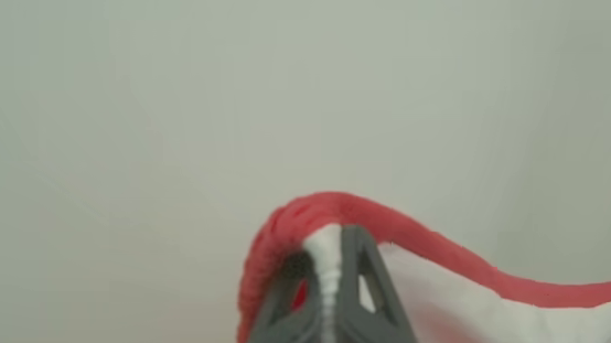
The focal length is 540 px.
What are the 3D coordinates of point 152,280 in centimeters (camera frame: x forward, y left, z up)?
(32.3, 9.3, -6.7)

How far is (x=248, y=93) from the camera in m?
0.341

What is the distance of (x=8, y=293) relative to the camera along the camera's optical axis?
27.1 centimetres

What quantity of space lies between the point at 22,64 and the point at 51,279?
111 mm

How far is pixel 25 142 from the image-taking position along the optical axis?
0.263m

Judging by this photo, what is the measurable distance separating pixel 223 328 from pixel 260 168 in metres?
0.115

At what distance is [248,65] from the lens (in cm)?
33.7

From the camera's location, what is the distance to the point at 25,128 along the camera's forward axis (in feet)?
0.857

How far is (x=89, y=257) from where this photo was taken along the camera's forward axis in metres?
0.295

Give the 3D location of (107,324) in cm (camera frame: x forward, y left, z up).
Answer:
(31.0, 11.7, -9.1)

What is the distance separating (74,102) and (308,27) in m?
0.162

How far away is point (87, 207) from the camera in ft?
0.947

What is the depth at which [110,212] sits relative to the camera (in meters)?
0.297

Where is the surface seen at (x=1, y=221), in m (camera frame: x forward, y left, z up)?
(0.263, 0.149, -0.025)

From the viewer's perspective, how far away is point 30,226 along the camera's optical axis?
0.891ft
